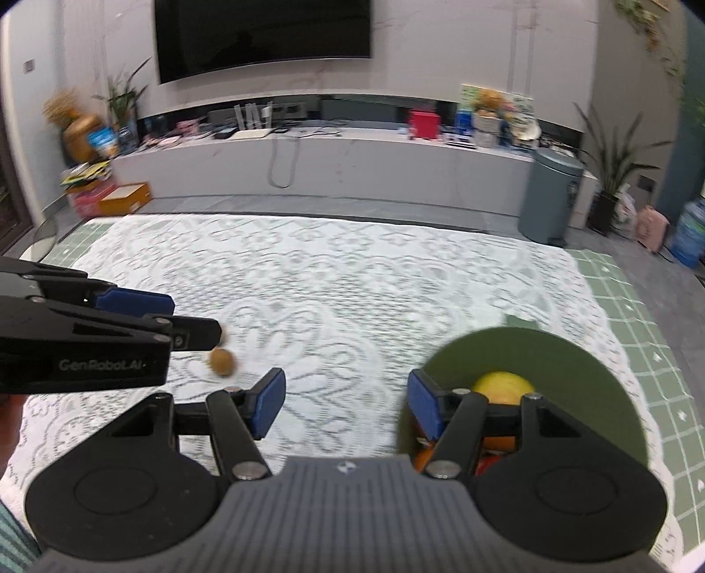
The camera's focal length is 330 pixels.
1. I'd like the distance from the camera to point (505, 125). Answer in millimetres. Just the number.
1360
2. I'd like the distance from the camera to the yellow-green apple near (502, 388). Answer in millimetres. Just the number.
220
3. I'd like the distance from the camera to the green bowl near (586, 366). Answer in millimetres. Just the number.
212
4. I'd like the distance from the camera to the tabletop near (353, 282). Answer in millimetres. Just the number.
413
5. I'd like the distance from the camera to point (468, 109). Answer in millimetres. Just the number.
1379
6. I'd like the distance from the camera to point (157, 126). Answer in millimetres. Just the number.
1700
